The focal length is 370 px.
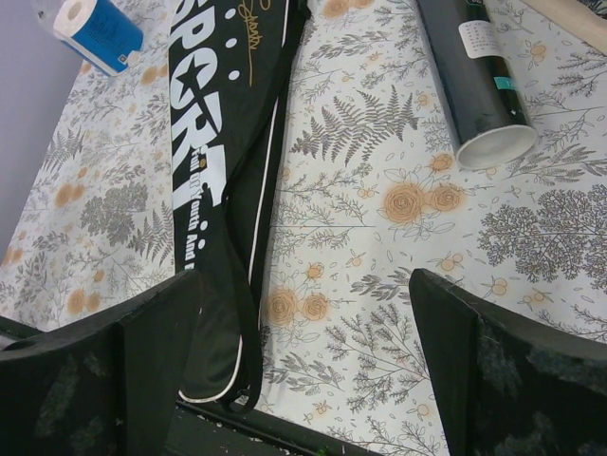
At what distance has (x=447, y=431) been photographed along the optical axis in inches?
4.45

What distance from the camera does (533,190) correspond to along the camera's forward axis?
1.090 feet

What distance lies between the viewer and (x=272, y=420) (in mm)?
374

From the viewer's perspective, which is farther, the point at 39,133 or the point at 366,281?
the point at 39,133

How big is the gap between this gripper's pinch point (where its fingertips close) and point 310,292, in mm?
253

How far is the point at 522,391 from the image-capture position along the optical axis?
7.2 cm

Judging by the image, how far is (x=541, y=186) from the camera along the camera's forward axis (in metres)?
0.331

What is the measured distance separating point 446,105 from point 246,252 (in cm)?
25.2

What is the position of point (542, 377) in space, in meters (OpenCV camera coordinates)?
(0.042, 0.026, 0.066)

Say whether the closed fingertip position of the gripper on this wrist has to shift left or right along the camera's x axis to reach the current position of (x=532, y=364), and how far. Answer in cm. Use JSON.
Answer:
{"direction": "right", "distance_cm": 4.4}

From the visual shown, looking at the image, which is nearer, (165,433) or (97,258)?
(165,433)

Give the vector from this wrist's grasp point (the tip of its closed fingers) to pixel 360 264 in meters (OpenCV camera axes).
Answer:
(0.057, 0.014, 0.233)

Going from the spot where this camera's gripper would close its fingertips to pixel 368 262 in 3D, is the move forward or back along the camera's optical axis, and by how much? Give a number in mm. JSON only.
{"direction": "forward", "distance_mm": 230}

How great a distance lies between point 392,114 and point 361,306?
8.53 inches

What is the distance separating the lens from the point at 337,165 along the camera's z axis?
0.431 metres

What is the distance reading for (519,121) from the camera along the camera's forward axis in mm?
299

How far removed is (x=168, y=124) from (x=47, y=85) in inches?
16.03

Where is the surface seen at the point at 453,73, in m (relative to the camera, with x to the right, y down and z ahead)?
(0.133, -0.144, 0.335)

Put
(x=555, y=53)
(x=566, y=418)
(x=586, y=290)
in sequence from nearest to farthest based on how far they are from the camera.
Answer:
(x=566, y=418)
(x=586, y=290)
(x=555, y=53)

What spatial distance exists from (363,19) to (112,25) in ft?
1.503

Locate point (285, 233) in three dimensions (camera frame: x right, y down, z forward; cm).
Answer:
(-2.6, 0.1, 43.4)

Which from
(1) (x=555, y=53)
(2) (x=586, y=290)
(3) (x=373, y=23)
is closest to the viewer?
(2) (x=586, y=290)

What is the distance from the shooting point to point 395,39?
448 millimetres

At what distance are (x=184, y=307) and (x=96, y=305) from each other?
0.493 meters

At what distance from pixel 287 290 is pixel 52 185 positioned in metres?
0.560

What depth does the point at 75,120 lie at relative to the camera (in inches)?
28.68
